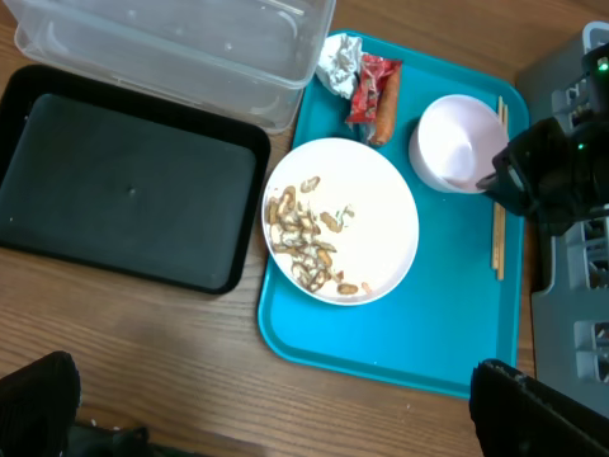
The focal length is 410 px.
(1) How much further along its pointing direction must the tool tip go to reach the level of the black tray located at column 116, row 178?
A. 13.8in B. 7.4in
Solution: A
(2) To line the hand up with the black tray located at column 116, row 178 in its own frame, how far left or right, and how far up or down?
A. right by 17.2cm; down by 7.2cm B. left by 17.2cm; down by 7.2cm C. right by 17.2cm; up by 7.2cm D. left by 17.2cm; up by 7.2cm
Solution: B
